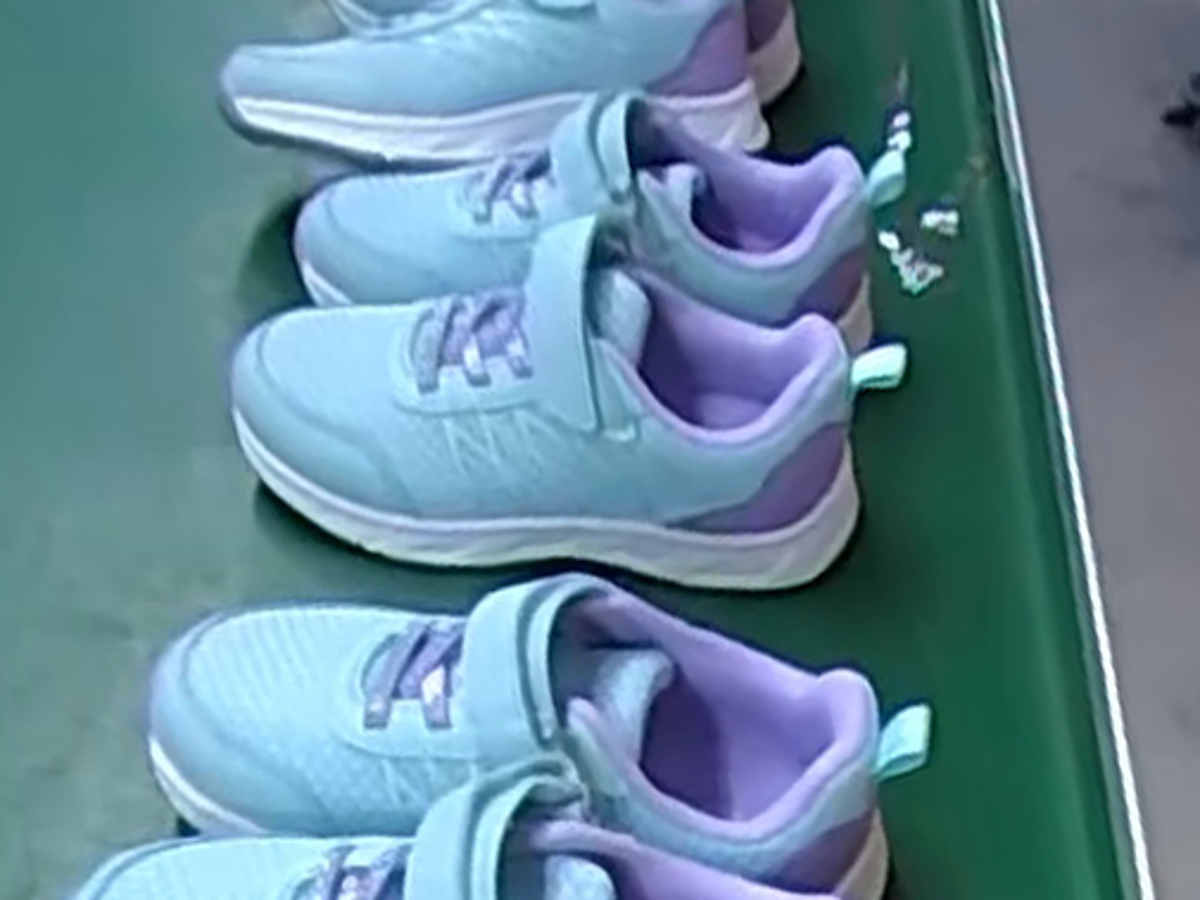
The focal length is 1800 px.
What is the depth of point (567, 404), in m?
0.498
